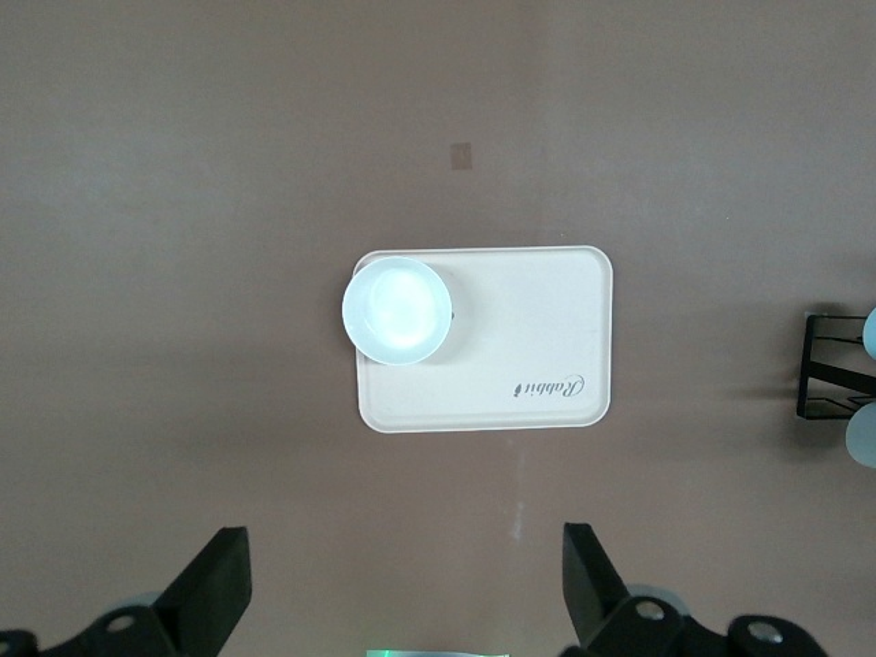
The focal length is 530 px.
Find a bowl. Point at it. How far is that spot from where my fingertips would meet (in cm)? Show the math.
Where the fingertips would meet: at (409, 535), depth: about 16.4 cm
Bowl: at (397, 308), depth: about 61.3 cm
Ahead = object depth - fingertip depth = 61.3 - 16.4 = 44.9 cm
Right of the fingertips: about -4.1 cm
Down from the fingertips: about -9.2 cm
Distance = sqrt(ahead^2 + right^2 + down^2) = sqrt(44.9^2 + (-4.1)^2 + (-9.2)^2) = 46.0 cm
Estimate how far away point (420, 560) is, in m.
0.680
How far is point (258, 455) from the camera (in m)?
0.655
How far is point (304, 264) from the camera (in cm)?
62.4
